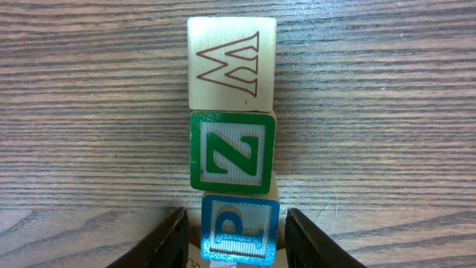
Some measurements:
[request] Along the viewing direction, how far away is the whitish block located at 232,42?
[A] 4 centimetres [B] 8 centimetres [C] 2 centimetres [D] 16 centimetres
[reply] B
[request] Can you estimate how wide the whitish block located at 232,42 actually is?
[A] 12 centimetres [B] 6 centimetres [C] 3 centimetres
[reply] C
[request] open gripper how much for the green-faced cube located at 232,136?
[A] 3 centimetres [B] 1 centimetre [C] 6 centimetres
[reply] A
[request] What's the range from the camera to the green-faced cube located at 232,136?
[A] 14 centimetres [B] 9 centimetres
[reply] B
